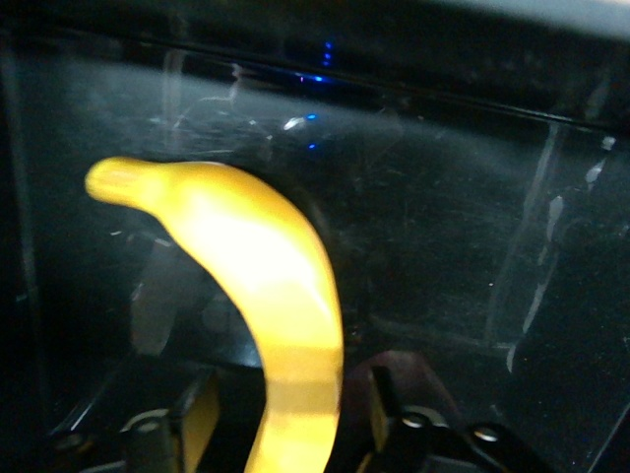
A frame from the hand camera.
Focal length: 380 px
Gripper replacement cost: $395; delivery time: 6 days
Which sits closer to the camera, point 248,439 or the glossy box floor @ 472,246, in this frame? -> Pretty sure it's the glossy box floor @ 472,246.
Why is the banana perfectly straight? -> It isn't straight; it's curved
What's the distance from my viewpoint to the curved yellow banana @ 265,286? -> Approximately 5.3 inches.
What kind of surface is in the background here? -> A dark, glossy, scuffed surface
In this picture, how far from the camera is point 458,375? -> The camera is 7.4 inches from point 458,375.
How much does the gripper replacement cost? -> The gripper replacement costs $395.
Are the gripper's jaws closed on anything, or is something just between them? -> A banana is between them; the grip is unclear
